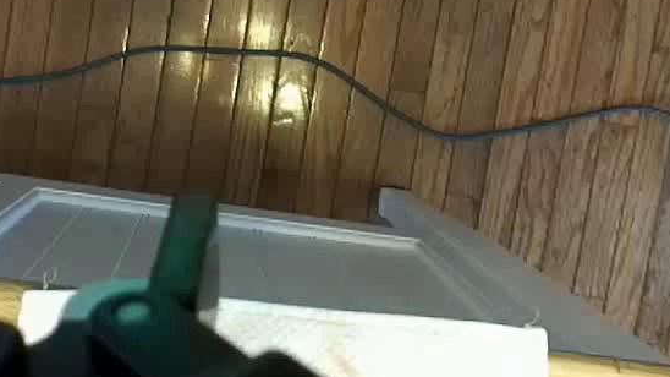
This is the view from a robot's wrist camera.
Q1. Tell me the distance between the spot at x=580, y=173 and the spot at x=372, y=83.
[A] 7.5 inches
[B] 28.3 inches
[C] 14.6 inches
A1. [C] 14.6 inches

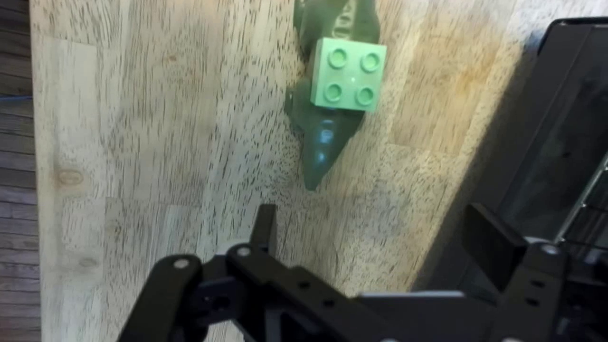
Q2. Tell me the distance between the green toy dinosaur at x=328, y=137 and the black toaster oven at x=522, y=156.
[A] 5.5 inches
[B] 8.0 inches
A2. [A] 5.5 inches

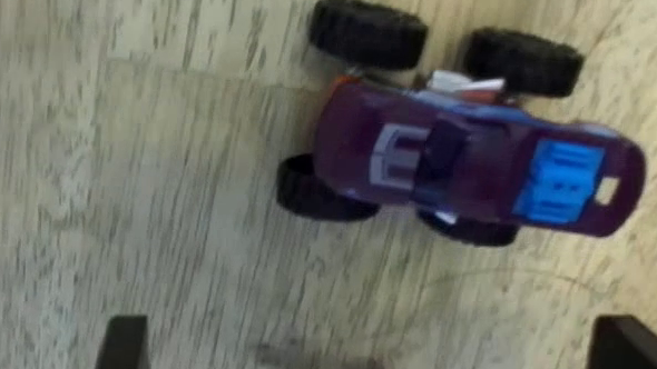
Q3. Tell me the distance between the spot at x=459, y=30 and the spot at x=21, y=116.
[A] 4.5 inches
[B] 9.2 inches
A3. [A] 4.5 inches

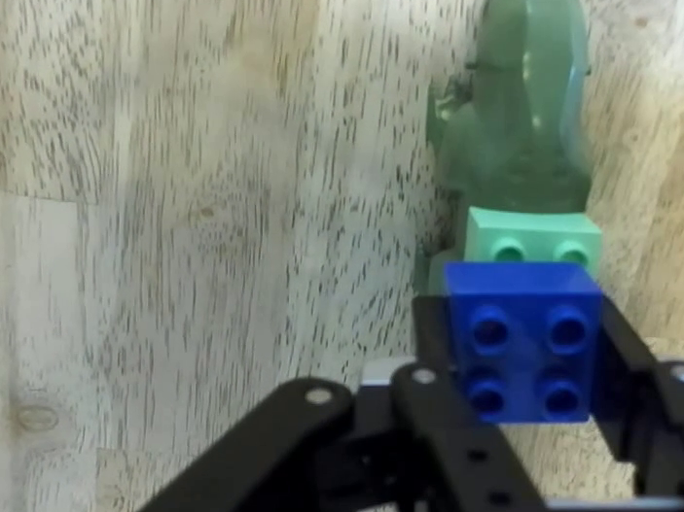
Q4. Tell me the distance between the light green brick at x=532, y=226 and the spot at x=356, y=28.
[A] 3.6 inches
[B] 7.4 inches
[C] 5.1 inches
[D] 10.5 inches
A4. [A] 3.6 inches

